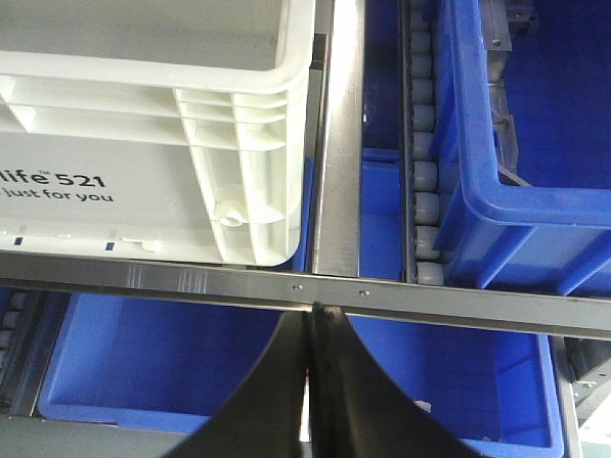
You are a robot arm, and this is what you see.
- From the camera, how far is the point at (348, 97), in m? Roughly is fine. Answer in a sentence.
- The distance from the camera to the point at (348, 97) is 0.48 m.
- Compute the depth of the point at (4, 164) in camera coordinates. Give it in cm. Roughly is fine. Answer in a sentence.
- In camera coordinates, the point at (4, 164) has a depth of 32 cm.
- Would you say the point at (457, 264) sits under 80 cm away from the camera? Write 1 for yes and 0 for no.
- 1
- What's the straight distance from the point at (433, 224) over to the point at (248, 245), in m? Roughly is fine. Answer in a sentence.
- The estimated distance from the point at (248, 245) to the point at (433, 224) is 0.18 m.
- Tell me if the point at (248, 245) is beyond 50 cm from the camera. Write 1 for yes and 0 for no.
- 0
